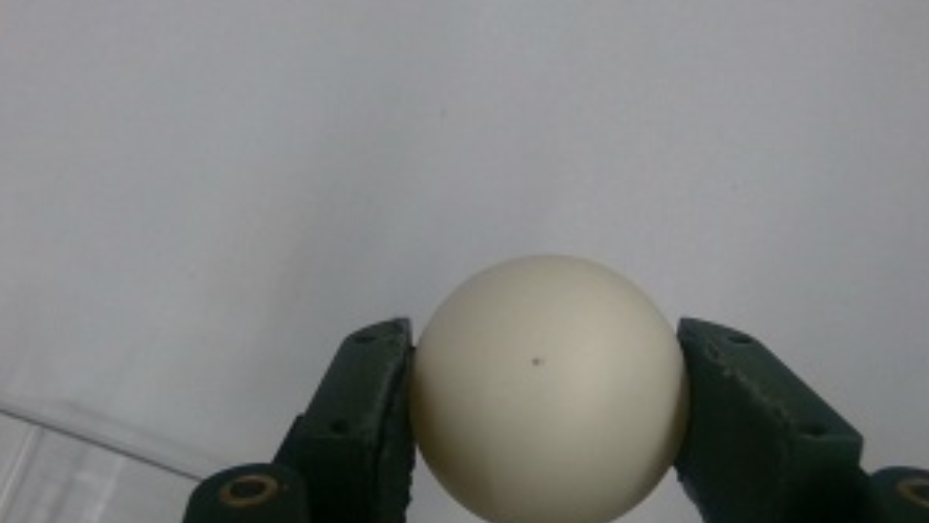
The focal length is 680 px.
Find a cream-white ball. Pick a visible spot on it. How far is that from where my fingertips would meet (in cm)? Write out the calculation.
Where the fingertips would meet: pixel (547, 370), depth ≈ 11.2 cm
Cream-white ball: pixel (549, 395), depth ≈ 7.3 cm
Ahead = object depth - fingertip depth = 7.3 - 11.2 = -3.9 cm
Right of the fingertips ≈ -0.3 cm
Down from the fingertips ≈ 0.0 cm
Straight-line distance = √(ahead² + right² + down²) = √((-3.9)² + (-0.3)² + 0.0²) = 3.9 cm
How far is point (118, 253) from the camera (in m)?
0.29
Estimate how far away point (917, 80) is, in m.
0.28
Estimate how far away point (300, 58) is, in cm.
30.8
